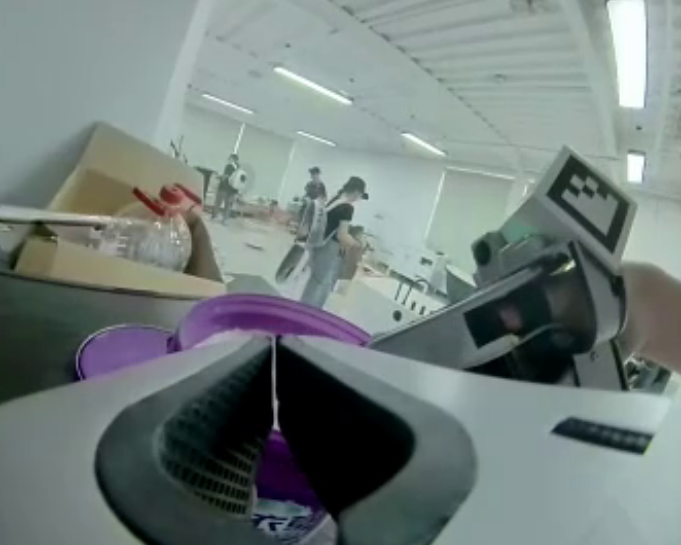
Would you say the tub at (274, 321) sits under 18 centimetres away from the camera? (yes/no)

no

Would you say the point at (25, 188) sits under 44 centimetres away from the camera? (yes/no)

no

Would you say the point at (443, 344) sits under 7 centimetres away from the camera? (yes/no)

no

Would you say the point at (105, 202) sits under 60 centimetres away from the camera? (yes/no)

no

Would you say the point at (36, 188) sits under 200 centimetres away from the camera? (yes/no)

yes

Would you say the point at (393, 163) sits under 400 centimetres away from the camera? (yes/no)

no

